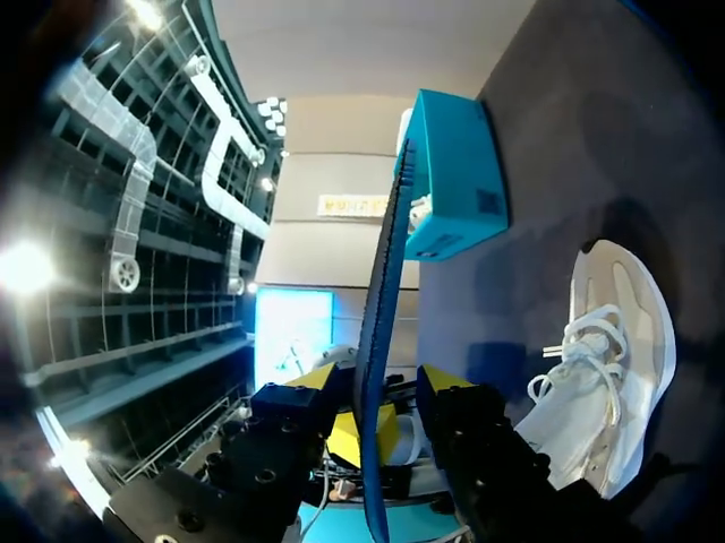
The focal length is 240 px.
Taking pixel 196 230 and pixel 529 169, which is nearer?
pixel 529 169

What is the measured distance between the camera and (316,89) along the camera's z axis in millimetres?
1279

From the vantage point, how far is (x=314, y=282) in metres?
1.929

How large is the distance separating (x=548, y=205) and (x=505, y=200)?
10.7 cm

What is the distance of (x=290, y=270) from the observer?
6.339 ft

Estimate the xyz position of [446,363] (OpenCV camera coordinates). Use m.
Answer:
(0.185, 0.232, 0.600)

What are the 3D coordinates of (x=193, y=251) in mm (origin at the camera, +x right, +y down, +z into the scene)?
(-4292, -620, 4279)

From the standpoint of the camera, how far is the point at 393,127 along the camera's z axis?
186.7 cm

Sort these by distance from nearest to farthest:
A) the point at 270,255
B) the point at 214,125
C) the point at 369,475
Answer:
the point at 369,475, the point at 270,255, the point at 214,125

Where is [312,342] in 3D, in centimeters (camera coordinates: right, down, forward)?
(-51.3, 49.3, 174.6)

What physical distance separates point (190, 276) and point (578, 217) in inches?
244.18

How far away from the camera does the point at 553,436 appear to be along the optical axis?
0.277ft

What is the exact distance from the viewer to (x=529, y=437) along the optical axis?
97 millimetres

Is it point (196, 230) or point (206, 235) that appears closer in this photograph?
point (196, 230)

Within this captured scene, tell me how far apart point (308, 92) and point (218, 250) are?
5.389 meters

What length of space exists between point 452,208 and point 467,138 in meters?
0.159

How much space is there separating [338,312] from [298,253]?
2.057 ft

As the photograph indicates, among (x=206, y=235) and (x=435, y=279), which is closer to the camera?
(x=435, y=279)

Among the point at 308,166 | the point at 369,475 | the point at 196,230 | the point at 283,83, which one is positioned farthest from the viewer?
the point at 196,230

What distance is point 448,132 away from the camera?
35.4 centimetres

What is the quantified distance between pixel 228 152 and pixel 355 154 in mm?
4263

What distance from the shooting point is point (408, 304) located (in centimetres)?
196.5

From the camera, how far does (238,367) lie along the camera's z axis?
5.829 metres
